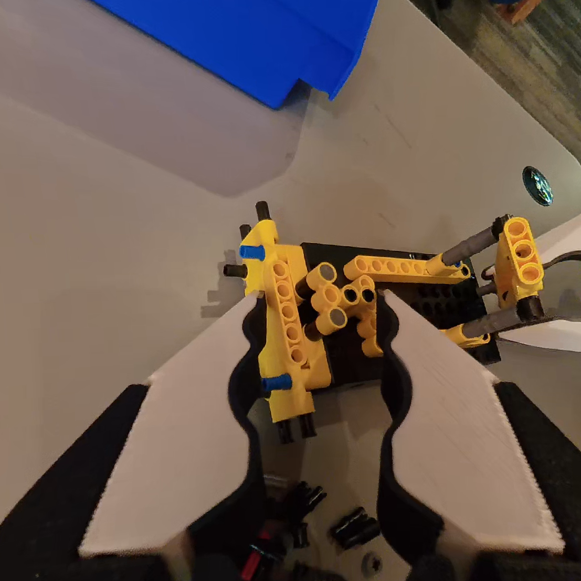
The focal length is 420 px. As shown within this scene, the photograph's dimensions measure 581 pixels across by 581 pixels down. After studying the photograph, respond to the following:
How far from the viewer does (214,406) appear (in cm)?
8.6

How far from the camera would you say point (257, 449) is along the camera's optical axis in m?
0.07

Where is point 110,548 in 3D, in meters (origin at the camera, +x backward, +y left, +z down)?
(-0.060, 0.026, 0.038)

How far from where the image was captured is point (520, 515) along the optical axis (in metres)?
0.06

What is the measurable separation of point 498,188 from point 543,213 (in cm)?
4.9

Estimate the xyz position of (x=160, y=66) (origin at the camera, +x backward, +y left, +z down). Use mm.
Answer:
(-210, 56, -99)

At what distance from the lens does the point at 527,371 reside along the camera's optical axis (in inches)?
9.44

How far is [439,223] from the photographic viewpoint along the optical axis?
25.6cm

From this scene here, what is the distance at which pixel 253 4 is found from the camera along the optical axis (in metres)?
0.18

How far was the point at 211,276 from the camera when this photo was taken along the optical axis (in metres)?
0.18

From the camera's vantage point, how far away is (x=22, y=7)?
19.1cm

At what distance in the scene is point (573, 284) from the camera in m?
0.30

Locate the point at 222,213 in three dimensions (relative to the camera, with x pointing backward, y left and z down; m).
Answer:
(-0.193, 0.028, -0.032)
